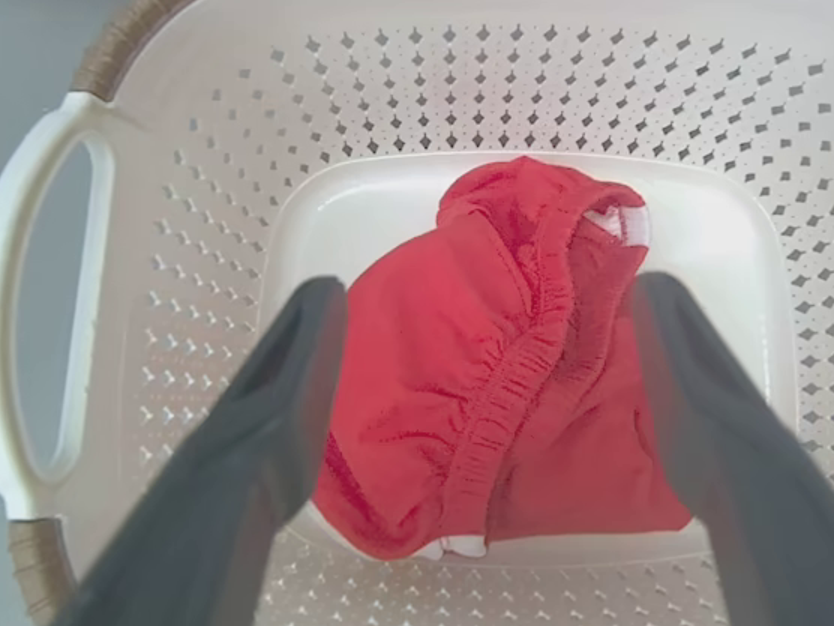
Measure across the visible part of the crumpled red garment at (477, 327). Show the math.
Real size ≈ 15.6 cm
Opposite edges: (458, 180), (505, 540)
Apparent size = √((505 − 458)² + (540 − 180)²) = 363 px
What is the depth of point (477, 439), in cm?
26.0
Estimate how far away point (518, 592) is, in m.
0.277
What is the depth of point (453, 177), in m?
0.363
